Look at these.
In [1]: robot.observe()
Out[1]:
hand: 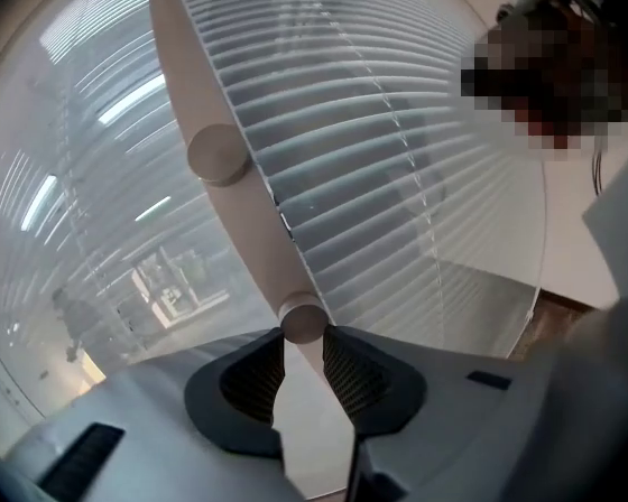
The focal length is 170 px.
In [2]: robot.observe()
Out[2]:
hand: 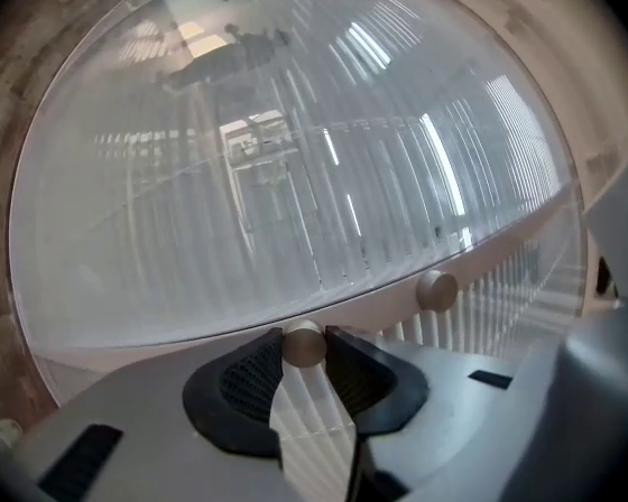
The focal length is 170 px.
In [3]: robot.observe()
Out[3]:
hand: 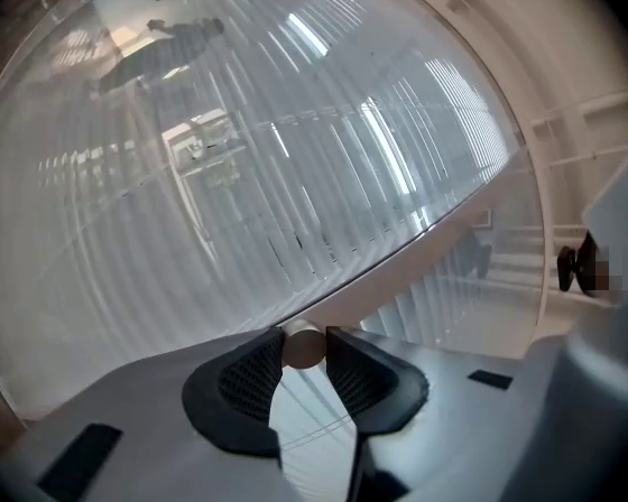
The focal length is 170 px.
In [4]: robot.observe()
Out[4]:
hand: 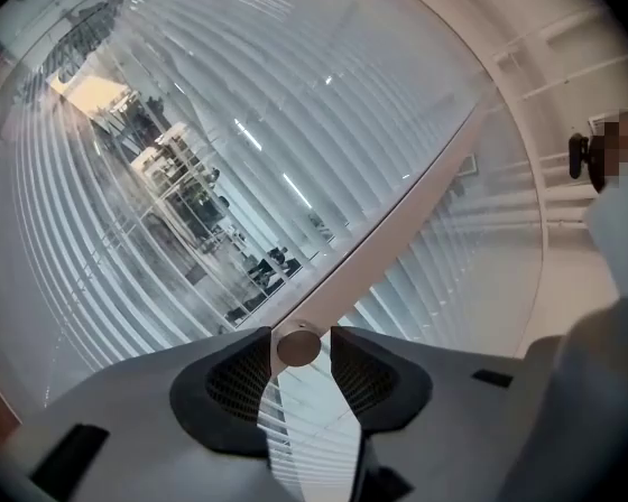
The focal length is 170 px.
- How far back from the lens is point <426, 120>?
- 17.3 centimetres or so.
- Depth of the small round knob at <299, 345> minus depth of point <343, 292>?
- My estimate is -2.4 centimetres.
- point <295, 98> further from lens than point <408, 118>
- No
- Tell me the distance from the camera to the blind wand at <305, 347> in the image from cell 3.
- I'd say 9.3 centimetres.
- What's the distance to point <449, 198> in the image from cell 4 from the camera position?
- Depth: 20.7 centimetres.
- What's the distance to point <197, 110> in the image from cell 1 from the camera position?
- I'd say 7.2 centimetres.
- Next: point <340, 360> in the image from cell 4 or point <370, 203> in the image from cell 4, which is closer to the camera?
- Point <340, 360> in the image from cell 4 sits closer.
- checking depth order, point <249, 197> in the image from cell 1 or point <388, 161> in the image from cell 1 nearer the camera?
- That's point <249, 197> in the image from cell 1.
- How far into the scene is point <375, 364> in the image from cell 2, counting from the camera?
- I'd estimate 6.5 centimetres.
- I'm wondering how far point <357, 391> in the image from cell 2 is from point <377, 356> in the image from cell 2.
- ~2.4 centimetres
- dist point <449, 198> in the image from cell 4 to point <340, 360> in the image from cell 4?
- Best guess: 25.7 centimetres.
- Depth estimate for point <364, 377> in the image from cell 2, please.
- Roughly 6.8 centimetres.
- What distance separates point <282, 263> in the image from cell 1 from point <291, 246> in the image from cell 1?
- roughly 1.2 centimetres
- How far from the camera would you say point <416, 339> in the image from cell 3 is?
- 17.3 centimetres, roughly.
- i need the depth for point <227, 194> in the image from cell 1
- About 8.9 centimetres from the camera.
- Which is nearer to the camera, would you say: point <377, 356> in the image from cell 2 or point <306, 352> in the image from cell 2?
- The nearer one is point <377, 356> in the image from cell 2.
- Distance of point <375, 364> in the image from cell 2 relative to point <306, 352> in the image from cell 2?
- Somewhere around 4.5 centimetres.
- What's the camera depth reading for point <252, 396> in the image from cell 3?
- About 6.7 centimetres from the camera.
